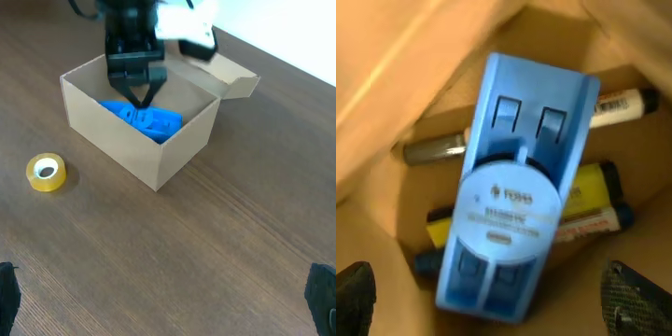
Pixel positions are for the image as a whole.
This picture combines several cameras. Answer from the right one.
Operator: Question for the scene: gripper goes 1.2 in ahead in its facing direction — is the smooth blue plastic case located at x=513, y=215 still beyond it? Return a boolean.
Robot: True
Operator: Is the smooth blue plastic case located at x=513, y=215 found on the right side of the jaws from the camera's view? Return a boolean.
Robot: True
